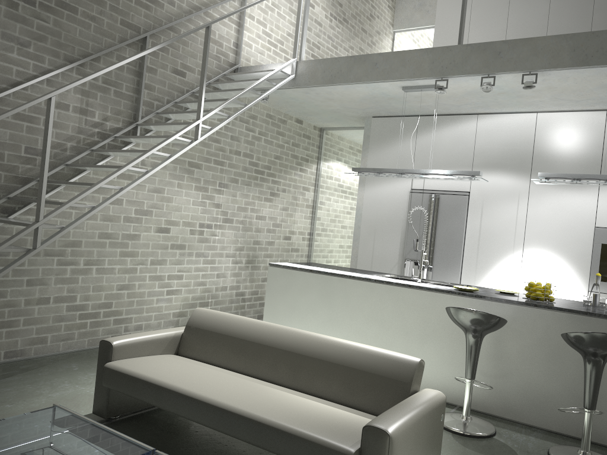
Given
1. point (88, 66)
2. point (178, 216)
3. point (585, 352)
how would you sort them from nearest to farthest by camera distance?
point (585, 352)
point (88, 66)
point (178, 216)

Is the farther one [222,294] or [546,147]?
[222,294]

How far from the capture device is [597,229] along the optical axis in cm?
566

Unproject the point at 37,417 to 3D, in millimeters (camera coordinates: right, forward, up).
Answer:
(-1407, 2781, -1005)

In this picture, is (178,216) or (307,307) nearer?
(307,307)

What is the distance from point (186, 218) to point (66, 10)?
7.96ft

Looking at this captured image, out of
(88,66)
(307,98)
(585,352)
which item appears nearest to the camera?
(585,352)

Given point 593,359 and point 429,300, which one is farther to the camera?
point 429,300

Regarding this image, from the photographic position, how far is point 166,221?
5.83m

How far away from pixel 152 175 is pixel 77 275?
131cm

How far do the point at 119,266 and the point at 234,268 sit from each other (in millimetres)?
1815

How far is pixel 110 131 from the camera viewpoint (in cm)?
513

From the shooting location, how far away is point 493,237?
6.24 meters

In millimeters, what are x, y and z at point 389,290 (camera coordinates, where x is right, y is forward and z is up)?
(797, 4889, -582)

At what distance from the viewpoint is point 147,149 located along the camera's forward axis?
5.53 meters

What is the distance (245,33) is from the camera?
262 inches

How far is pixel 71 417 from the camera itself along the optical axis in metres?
2.83

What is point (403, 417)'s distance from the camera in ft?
8.35

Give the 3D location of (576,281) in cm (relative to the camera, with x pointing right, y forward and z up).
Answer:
(299, 575, -59)

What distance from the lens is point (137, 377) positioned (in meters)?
3.18

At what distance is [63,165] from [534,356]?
431 centimetres

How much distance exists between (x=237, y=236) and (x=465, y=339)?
11.1 feet

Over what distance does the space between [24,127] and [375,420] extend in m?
3.76
